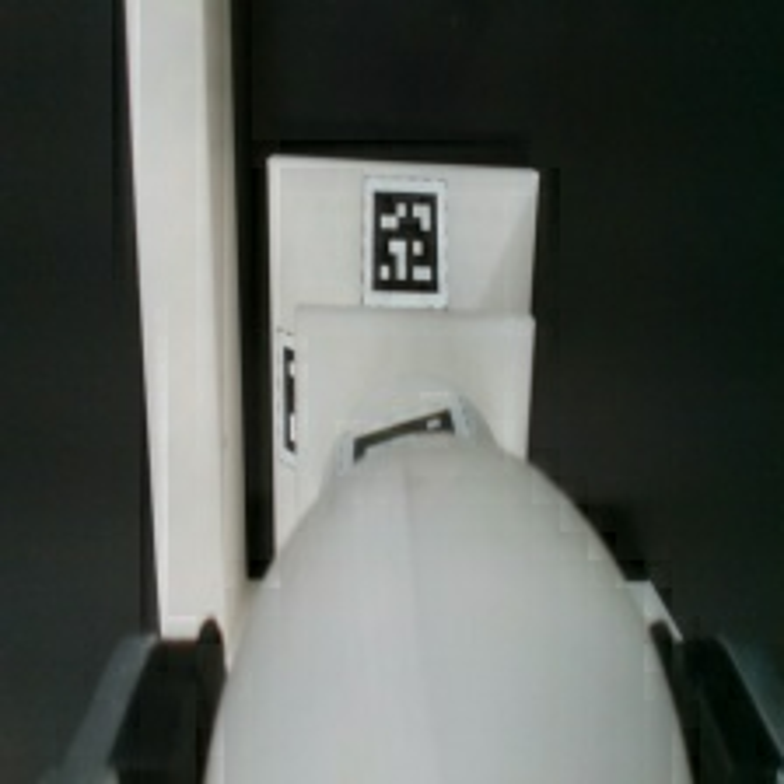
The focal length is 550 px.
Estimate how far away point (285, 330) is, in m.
0.18
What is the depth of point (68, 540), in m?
0.20
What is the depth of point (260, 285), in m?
0.19
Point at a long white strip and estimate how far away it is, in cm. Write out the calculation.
Location: (187, 281)
Opposite edges: (142, 330), (237, 326)
Size in pixels = sqrt((237 - 142)^2 + (330 - 326)^2) = 95 px
True size ≈ 2.8 cm
Distance = focal length * true size / size in pixels = 550 * 2.8 / 95 = 16.2 cm
